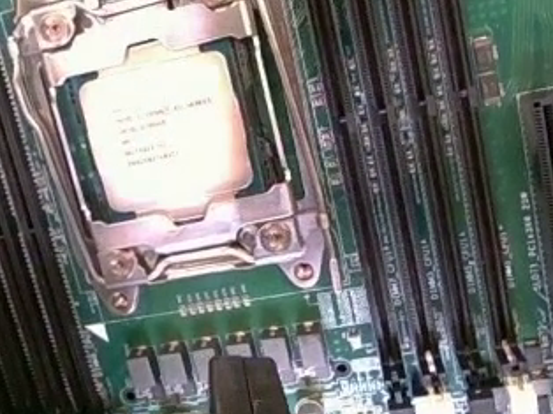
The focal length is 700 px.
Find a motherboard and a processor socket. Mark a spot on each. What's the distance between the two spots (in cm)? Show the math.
Motherboard: pixel (333, 66), depth ≈ 18.3 cm
Processor socket: pixel (157, 83), depth ≈ 18.8 cm
Difference across the image ≈ 4.7 cm
Depth difference = 18.8 - 18.3 = 0.5 cm
Distance = sqrt(difference across the image^2 + depth difference^2) = sqrt(4.7^2 + 0.5^2) = 4.7 cm
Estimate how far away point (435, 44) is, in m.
0.177
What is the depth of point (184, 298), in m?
0.210
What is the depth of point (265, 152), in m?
0.189
